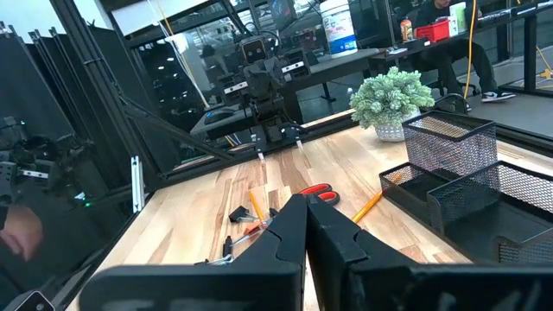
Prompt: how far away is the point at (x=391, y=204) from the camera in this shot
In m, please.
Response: 0.394 m

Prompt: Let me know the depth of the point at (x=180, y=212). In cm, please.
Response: 58.6 cm

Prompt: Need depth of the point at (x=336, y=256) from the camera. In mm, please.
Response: 66 mm

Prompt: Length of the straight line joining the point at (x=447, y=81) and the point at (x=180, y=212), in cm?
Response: 273.9 cm

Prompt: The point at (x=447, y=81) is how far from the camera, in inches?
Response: 100.6 in

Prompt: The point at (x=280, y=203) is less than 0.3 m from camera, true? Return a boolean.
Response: false

